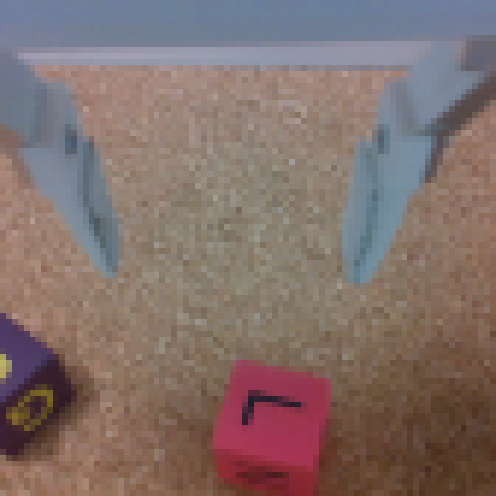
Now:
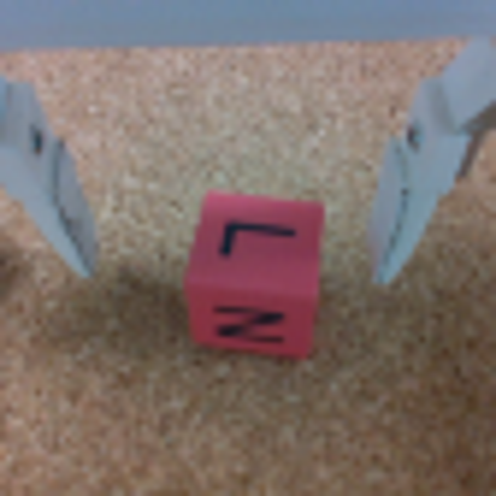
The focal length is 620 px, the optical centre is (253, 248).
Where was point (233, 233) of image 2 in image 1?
[253, 403]
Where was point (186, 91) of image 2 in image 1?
[235, 228]
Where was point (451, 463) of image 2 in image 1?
out of view
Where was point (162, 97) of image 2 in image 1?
[214, 234]
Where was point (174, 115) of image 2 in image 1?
[223, 252]
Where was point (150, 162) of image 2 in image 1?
[200, 299]
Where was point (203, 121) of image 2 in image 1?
[247, 259]
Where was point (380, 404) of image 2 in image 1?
out of view
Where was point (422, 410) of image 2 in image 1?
out of view
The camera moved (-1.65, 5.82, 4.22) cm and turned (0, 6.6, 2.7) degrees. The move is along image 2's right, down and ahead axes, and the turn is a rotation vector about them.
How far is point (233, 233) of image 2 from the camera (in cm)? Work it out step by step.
In image 1: (253, 403)
Lens distortion: small
Without the rotation = (253, 403) rotated by (0, -6.6, -2.7) degrees = (189, 405)
Parallax in y = 405 - 233 = 172 px
Pixels from centre = 405 - 248 = 157 px
Depth = (focal length · move down - pixels from centre · move ahead) / parallax = (620 · 5.82 - 157 · 4.22) / 172 = (3608.4 - 662.54) / 172 = 2945.86 / 172 = 17.1 cm
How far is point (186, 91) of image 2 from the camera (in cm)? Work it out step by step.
In image 1: (235, 228)
Lens distortion: small
Without the rotation = (235, 228) rotated by (0, -6.6, -2.7) degrees = (162, 230)
Parallax in y = 230 - 91 = 139 px
Pixels from centre = 230 - 248 = -18 px
Depth = (focal length · move down - pixels from centre · move ahead) / parallax = (620 · 5.82 - (-18) · 4.22) / 139 = (3608.4 - (-75.96)) / 139 = 3684.36 / 139 = 26.5 cm
